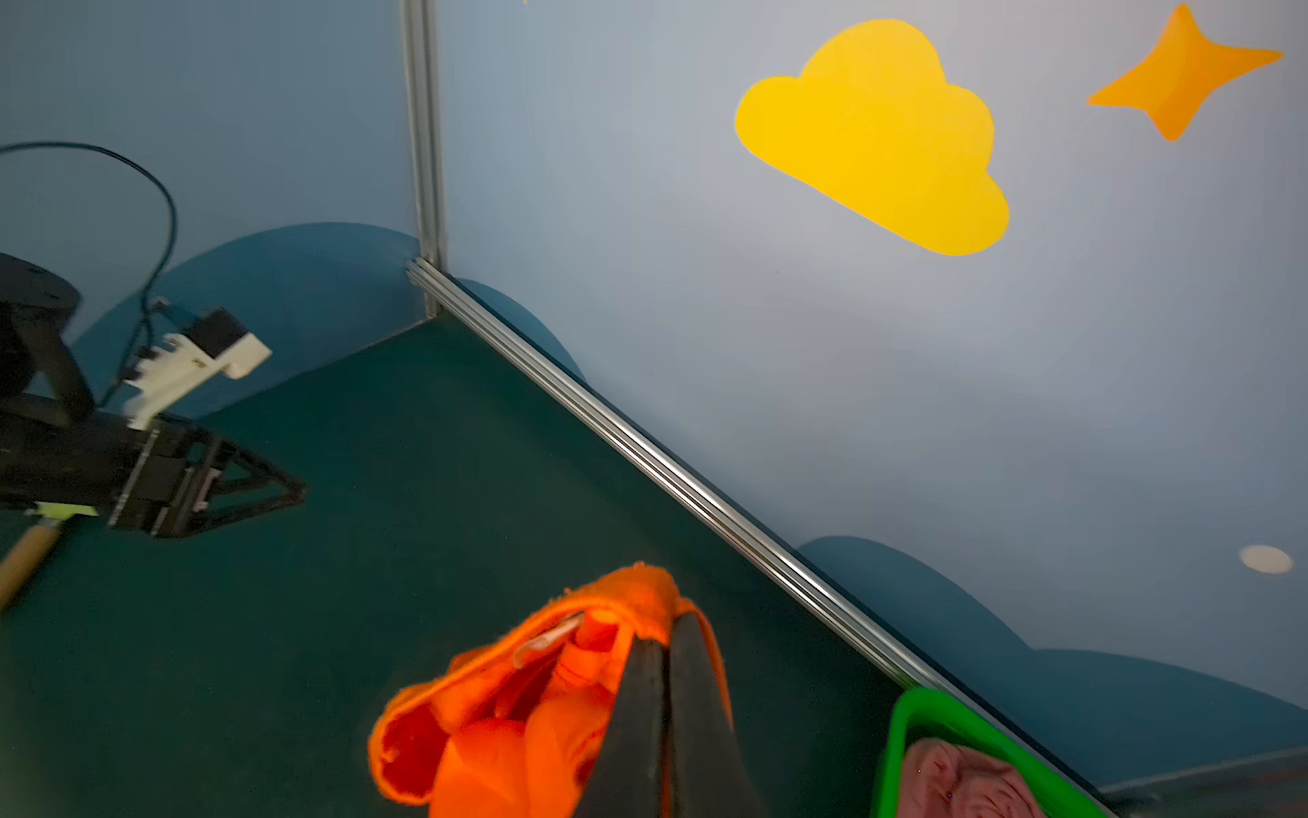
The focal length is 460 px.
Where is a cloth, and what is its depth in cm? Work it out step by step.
Pixel: (956, 782)
Edges: (900, 778), (1021, 778)
Span in pixels = 1021 - 900 = 121 px
Actual span ~ 12.2 cm
Depth = focal length * actual span / span in pixels = 460 * 12.2 / 121 = 46.4 cm
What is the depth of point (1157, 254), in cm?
31.5
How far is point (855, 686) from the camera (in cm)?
61.6
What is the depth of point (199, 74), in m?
0.496
